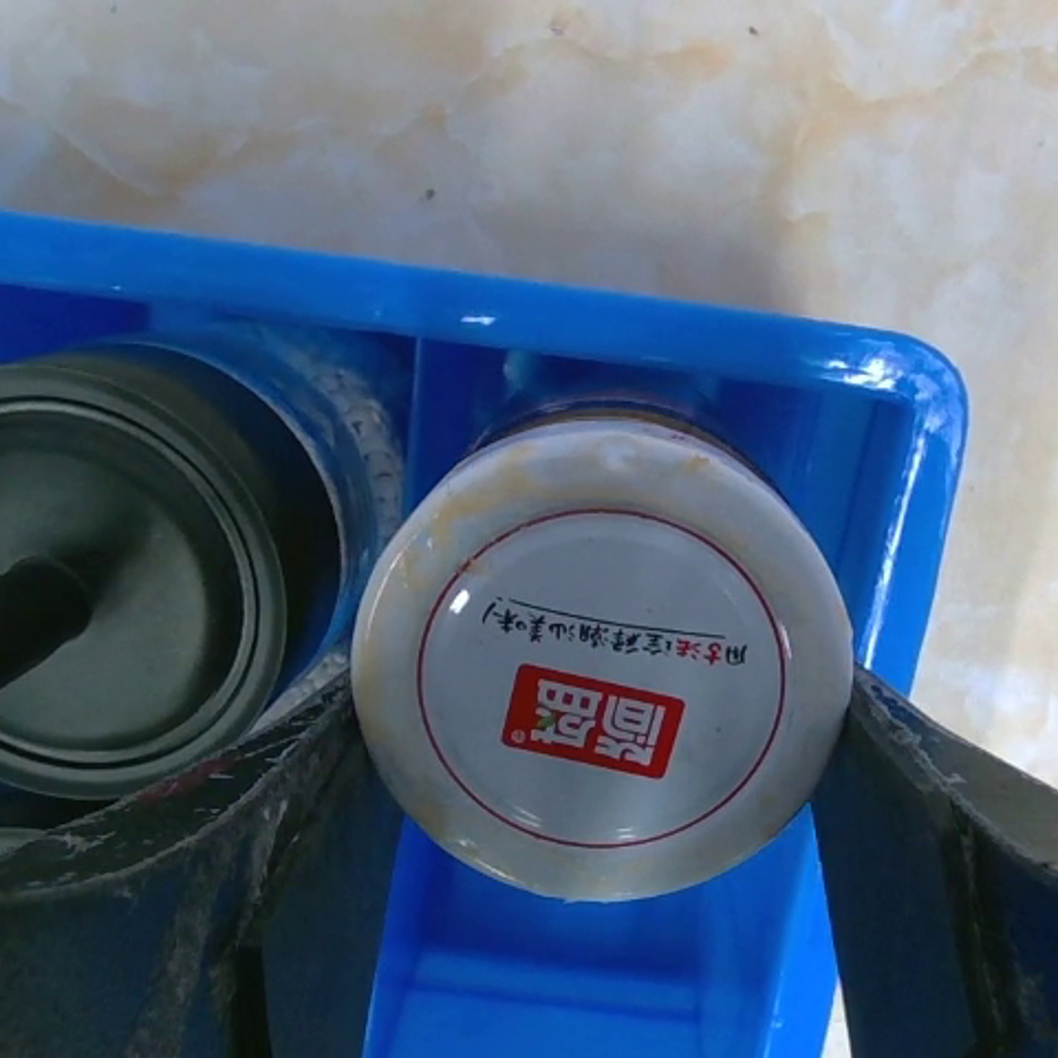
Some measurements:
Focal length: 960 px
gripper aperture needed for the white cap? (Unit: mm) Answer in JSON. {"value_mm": 61}
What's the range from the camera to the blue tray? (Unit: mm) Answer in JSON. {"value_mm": 271}
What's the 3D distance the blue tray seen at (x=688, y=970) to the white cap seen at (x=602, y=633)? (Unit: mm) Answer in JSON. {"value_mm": 194}
